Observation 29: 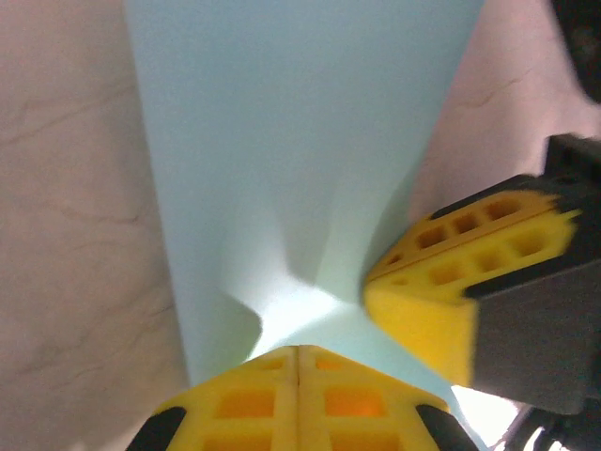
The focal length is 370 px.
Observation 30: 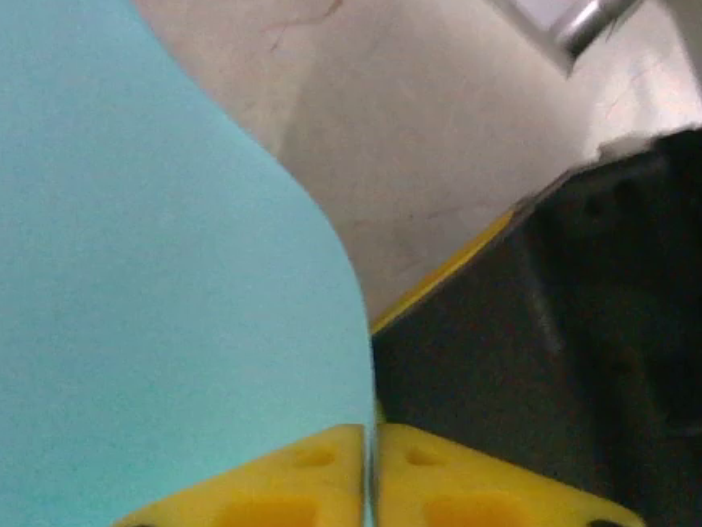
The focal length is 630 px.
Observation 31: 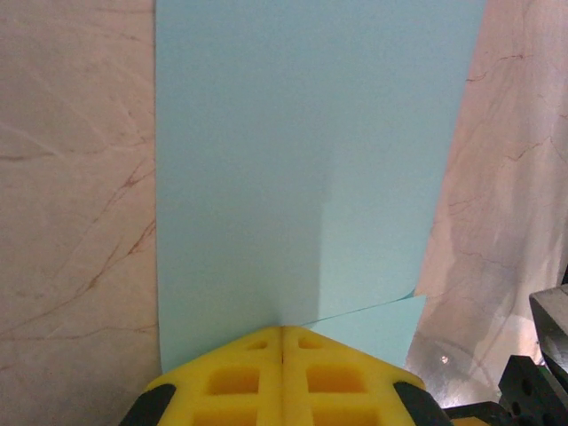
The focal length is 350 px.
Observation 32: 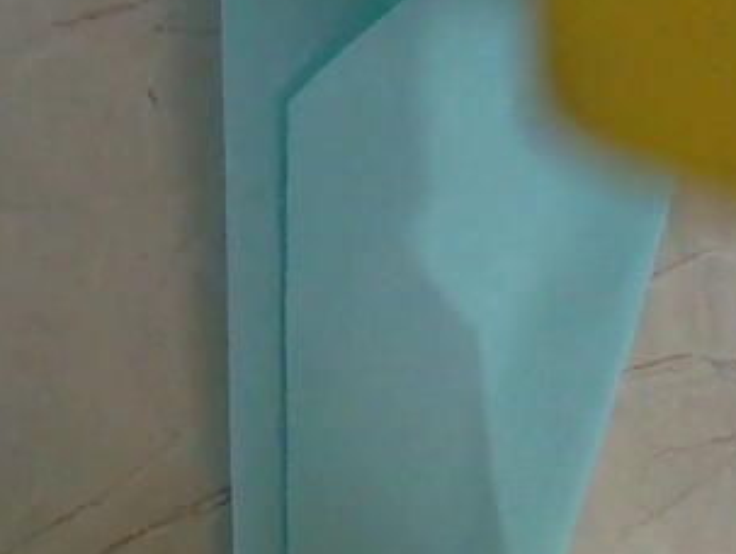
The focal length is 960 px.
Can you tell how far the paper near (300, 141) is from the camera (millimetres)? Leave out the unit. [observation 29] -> 100
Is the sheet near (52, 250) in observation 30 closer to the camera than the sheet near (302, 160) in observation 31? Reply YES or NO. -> NO
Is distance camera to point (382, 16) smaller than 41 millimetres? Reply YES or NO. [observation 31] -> NO
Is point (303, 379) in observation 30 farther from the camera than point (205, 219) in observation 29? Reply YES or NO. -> YES
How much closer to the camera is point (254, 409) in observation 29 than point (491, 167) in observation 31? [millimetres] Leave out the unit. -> 88
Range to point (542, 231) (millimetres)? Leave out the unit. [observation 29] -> 103
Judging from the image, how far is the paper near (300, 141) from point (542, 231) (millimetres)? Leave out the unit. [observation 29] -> 72
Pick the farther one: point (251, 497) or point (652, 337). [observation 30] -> point (652, 337)
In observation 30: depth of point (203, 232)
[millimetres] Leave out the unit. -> 136
